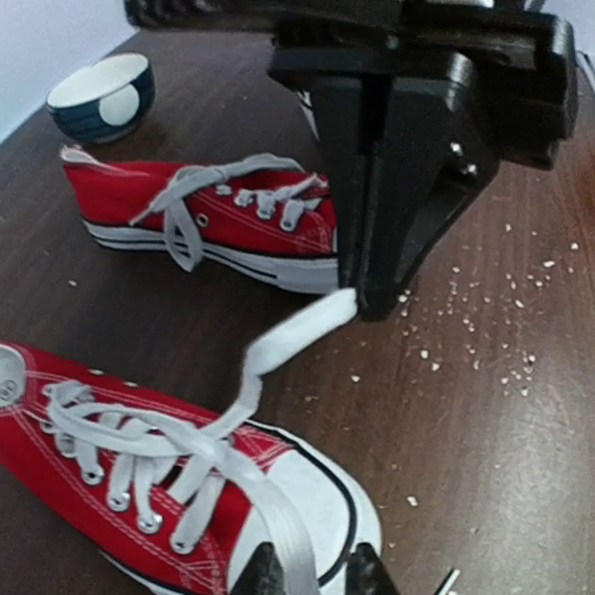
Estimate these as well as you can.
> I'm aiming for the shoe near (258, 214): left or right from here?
left
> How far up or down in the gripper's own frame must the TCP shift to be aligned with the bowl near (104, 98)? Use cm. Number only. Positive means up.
14
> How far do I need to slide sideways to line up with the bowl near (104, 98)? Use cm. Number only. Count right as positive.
-19
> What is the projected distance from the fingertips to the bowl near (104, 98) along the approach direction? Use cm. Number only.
33
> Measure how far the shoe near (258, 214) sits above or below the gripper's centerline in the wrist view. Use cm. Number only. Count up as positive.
4
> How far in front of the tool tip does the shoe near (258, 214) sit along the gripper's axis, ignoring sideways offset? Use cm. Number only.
19
